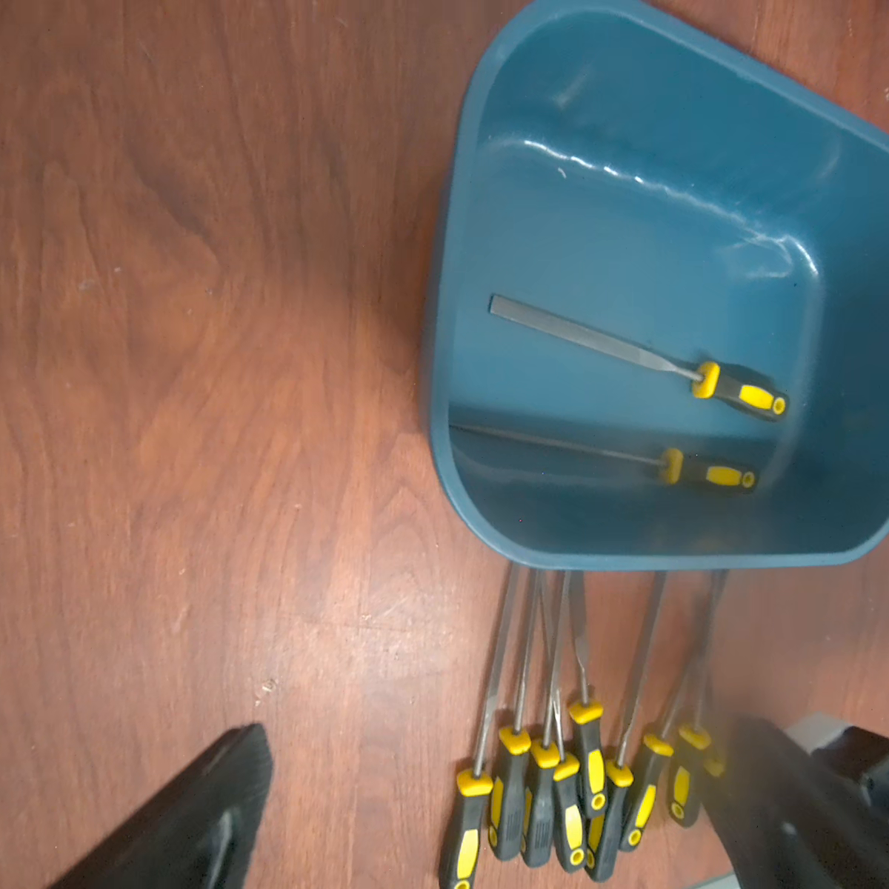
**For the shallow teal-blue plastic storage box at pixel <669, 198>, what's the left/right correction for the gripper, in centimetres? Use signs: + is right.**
7.9

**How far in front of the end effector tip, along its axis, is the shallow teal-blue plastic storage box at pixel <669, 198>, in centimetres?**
20.0

